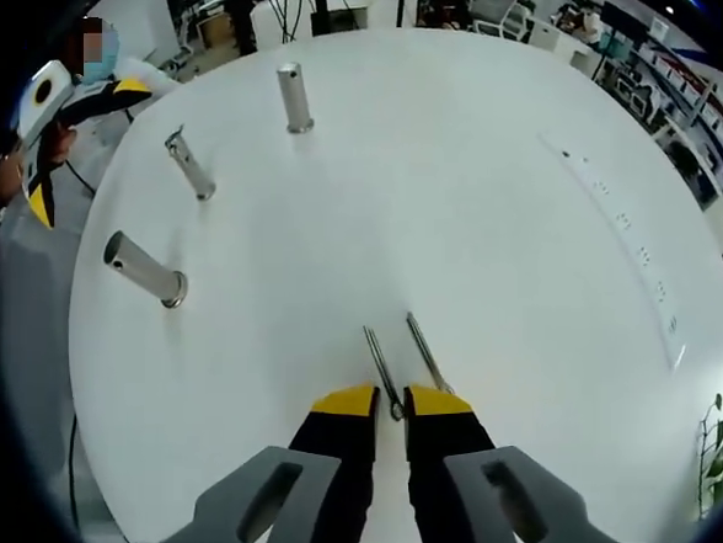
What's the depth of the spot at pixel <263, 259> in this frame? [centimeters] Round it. The range from the camera to the spot at pixel <263, 259> is 16 cm.
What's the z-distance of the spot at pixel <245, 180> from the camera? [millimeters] From the lens, the spot at pixel <245, 180> is about 186 mm away.
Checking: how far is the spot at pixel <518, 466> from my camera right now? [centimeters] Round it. The camera is separated from the spot at pixel <518, 466> by 4 cm.
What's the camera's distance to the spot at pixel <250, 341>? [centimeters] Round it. The range from the camera to the spot at pixel <250, 341> is 13 cm.
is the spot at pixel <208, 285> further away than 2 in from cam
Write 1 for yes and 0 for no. 1
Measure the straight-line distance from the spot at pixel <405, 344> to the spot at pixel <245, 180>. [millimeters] The distance from the spot at pixel <405, 344> to the spot at pixel <245, 180> is 170 mm.
